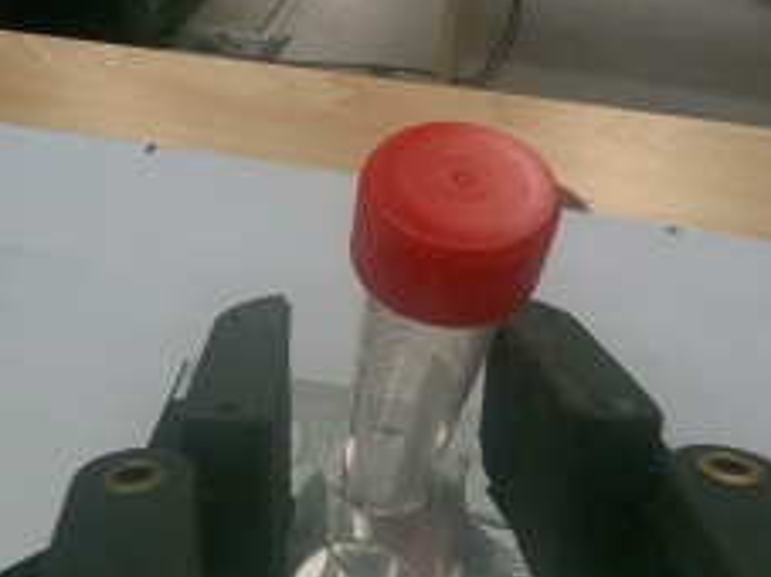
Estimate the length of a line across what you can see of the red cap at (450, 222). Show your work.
Actual span ≈ 1.9 cm
Edges: (418, 320), (483, 127)
Apparent span = √((483 − 418)² + (320 − 127)²) = 204 px
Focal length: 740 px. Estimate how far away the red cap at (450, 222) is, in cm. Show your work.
Distance from the camera = focal length × actual span ÷ apparent span = 740 × 1.9 ÷ 204 = 6.9 cm
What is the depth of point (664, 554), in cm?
7.2
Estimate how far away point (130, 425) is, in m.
0.218
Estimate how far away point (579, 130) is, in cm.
33.4
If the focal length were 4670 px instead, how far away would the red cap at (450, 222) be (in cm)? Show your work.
Distance from the camera = focal length × actual span ÷ apparent span = 4670 × 1.9 ÷ 204 = 43.5 cm
